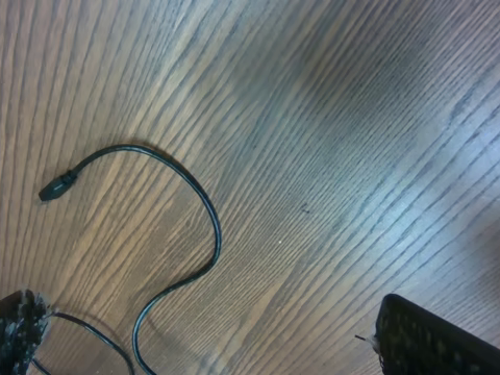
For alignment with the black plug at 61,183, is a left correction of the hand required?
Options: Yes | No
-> Yes
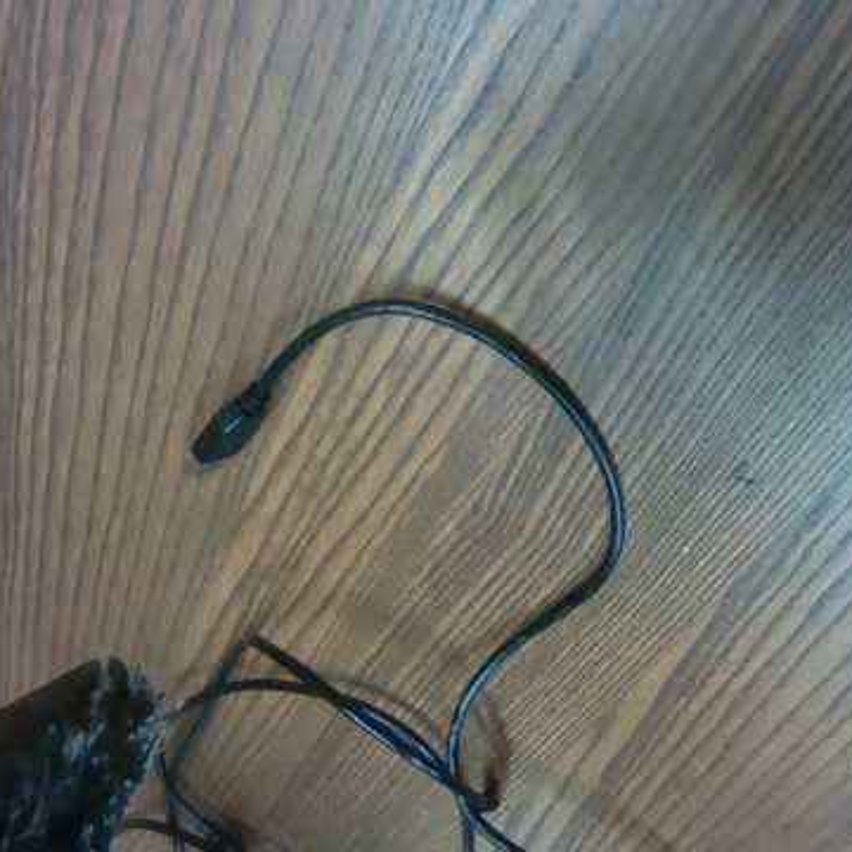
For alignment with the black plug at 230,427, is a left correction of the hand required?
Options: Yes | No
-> Yes
